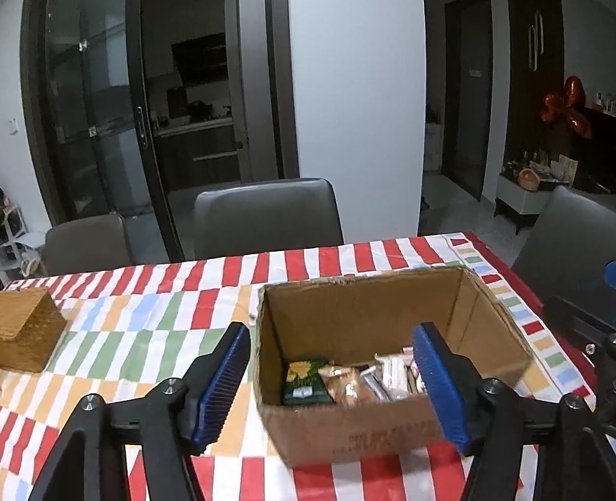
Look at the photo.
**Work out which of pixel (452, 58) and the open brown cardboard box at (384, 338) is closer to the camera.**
the open brown cardboard box at (384, 338)

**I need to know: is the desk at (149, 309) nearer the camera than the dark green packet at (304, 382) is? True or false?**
false

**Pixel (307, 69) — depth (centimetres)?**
111.2 cm

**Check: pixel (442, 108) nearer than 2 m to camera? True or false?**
false

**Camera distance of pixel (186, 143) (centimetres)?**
309.7 cm

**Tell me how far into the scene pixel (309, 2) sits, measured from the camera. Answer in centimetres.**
94.7 cm

